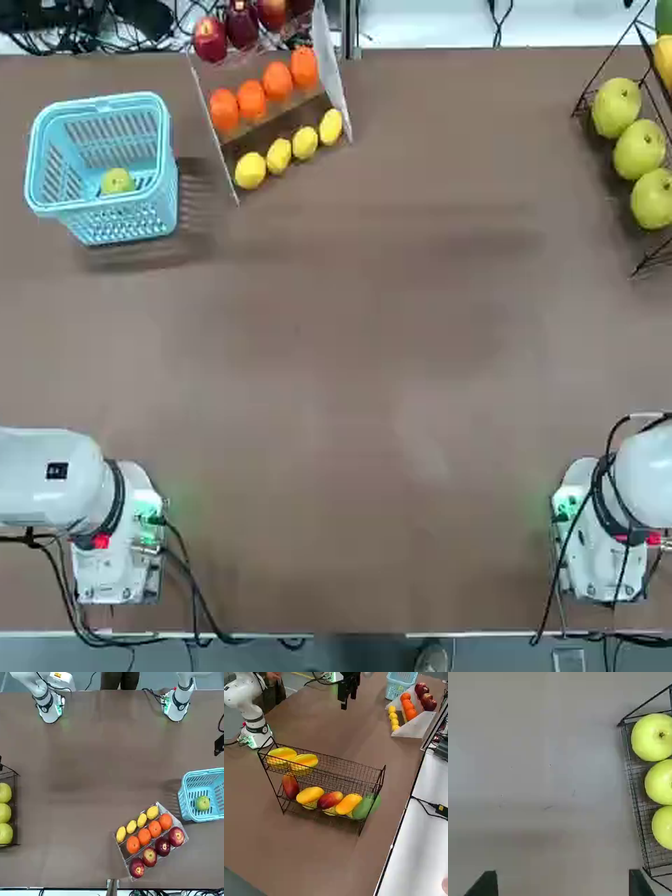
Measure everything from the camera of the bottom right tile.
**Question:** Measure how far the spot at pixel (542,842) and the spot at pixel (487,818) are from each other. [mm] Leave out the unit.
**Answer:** 160

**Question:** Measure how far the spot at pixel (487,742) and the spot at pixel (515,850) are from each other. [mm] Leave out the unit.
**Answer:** 296

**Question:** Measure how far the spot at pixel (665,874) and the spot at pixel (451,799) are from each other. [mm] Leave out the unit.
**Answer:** 609

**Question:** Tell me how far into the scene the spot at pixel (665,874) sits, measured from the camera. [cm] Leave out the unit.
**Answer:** 57.0

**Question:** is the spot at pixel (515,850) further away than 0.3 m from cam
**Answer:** yep

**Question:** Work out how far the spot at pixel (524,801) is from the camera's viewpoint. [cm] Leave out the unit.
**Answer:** 60.1

